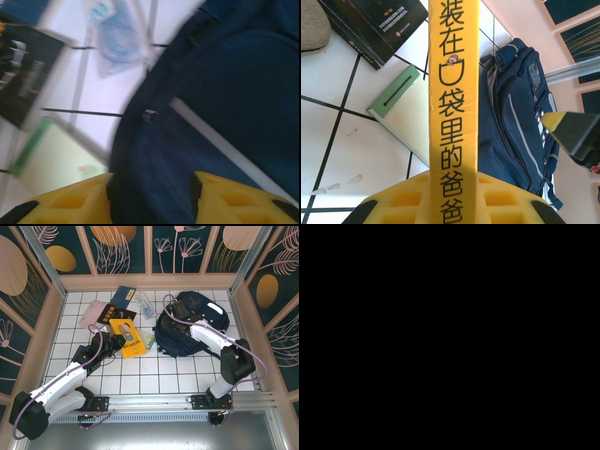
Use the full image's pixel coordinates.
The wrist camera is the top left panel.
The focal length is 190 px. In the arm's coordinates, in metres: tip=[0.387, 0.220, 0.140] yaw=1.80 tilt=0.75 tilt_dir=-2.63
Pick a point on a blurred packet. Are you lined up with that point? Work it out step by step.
Blurred packet: at (117, 42)
Spot straight below the gripper: (173, 173)
Error right in the image: about -0.079 m
Error up in the image: about 0.177 m
Image right, in the arm's axes = (cos(yaw), sin(yaw)) = (cos(1.80), sin(1.80)) = (-0.227, 0.974)
Image up, in the arm's axes = (-sin(yaw), cos(yaw)) = (-0.974, -0.227)
Move = error right * image right + error up * image up = -0.079 * (-0.227, 0.974) + 0.177 * (-0.974, -0.227) = (-0.154, -0.117) m
Goal = tip + move = (0.387, 0.220) + (-0.154, -0.117) = (0.233, 0.103) m
Distance to move = sqrt((-0.154)^2 + (-0.117)^2) = 0.193 m
Lined up (within 0.02 m)? 0.193 >= 0.02, so no
